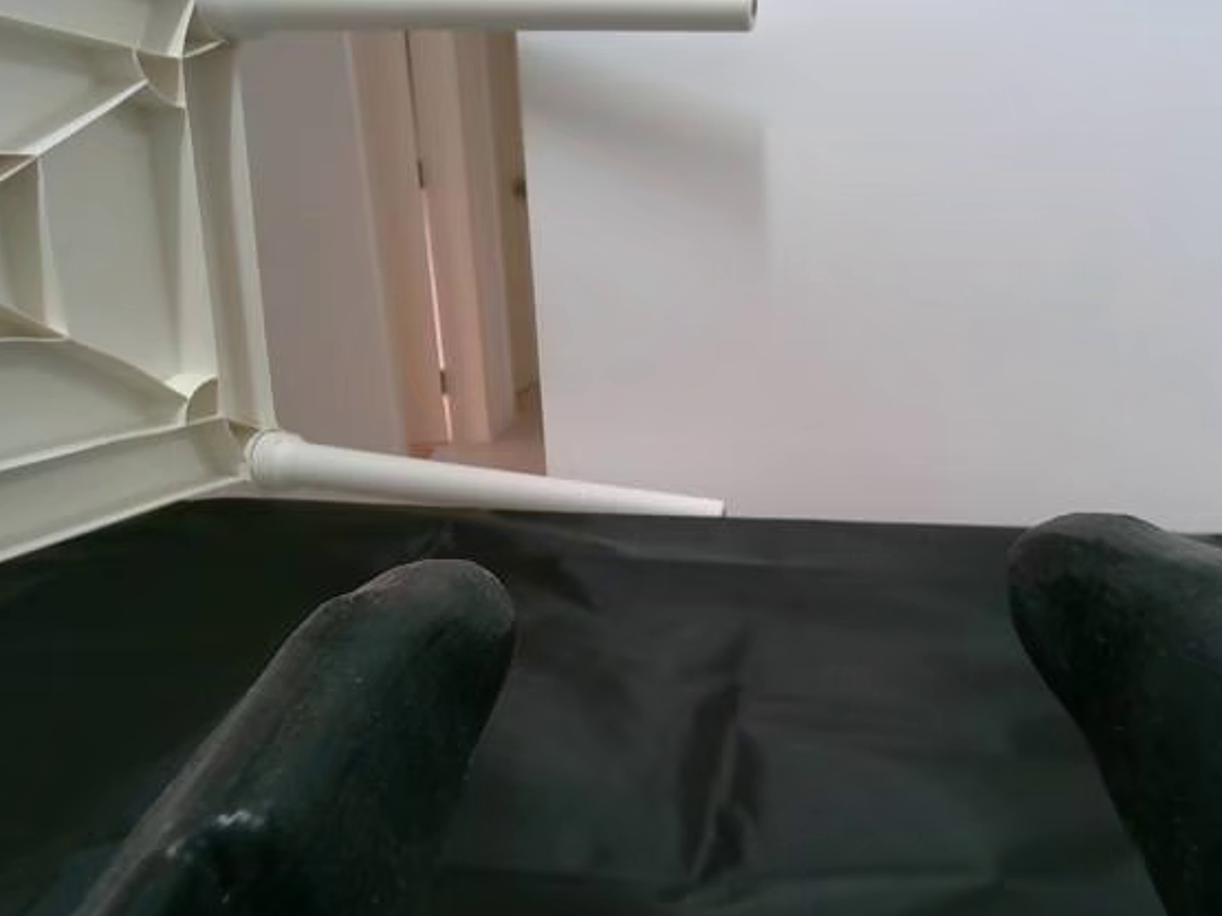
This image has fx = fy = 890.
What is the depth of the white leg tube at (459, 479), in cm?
68.5
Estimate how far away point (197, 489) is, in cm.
65.2
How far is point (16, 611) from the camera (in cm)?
46.4
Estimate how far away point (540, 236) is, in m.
0.673
